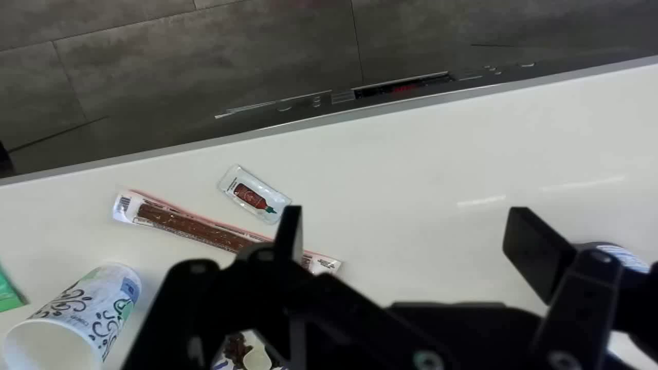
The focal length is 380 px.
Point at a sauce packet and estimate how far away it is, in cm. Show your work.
Pixel: (243, 188)
Edge pixels: (244, 208), (261, 181)
Size in the image = √((261 - 244)² + (208 - 181)²) = 32 px
Actual size ≈ 3.6 cm
Distance = focal length × actual size / size in the image = 380 × 3.6 / 32 = 42.8 cm
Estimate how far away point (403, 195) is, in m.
0.413
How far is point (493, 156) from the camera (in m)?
0.396
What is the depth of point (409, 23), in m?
1.128
